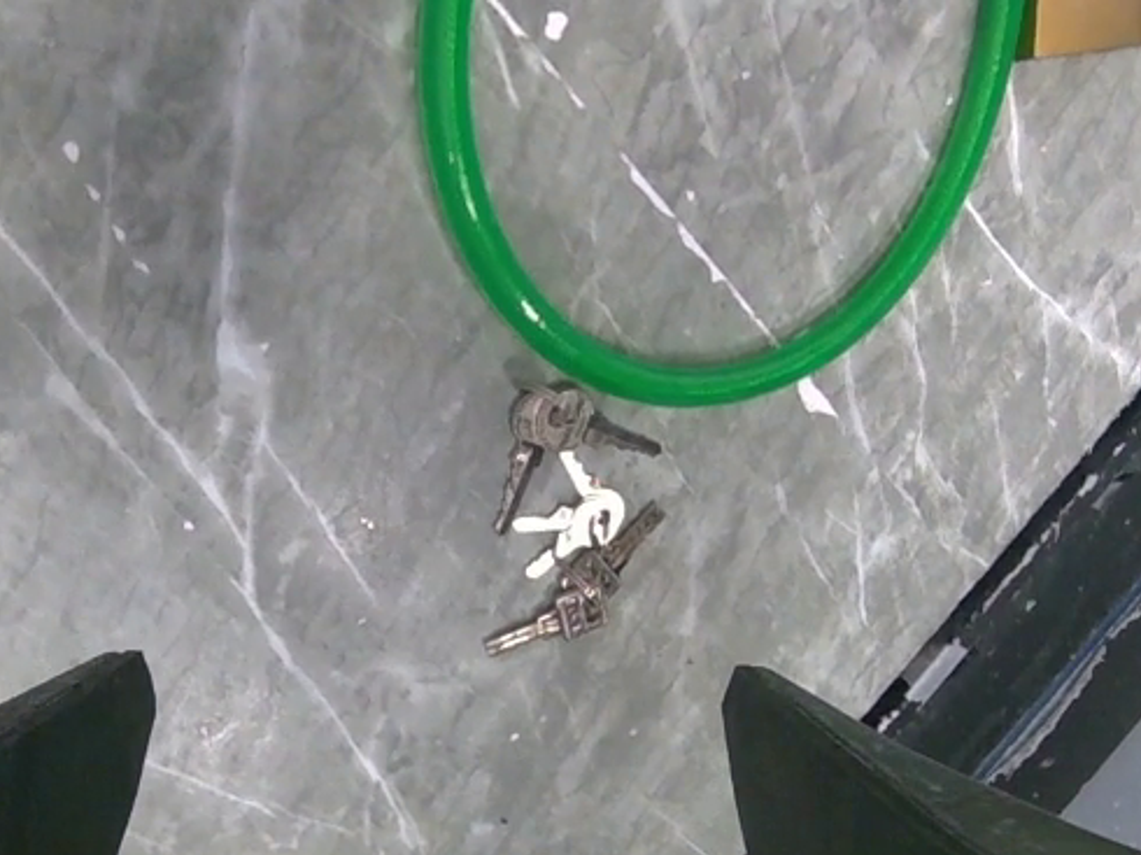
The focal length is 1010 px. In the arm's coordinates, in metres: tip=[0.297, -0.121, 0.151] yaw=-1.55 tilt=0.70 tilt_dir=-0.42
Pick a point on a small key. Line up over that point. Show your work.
Small key: pixel (578, 616)
Where the gripper would land: (283, 497)
Error right in the image ≈ 0.091 m
Error up in the image ≈ -0.044 m
Image right, in the arm's axes = (cos(yaw), sin(yaw)) = (cos(-1.55), sin(-1.55)) = (0.021, -1.000)
Image up, in the arm's axes = (-sin(yaw), cos(yaw)) = (1.000, 0.021)
Move = error right × image right + error up × image up = 0.091 × (0.021, -1.000) + (-0.044) × (1.000, 0.021) = (-0.042, -0.092) m
Goal = tip + move = (0.297, -0.121) + (-0.042, -0.092) = (0.255, -0.213) m
Length of the move = √((-0.042)² + (-0.092)²) = 0.101 m
Already lined up (within 0.02 m)? 0.101 ≥ 0.02, so no
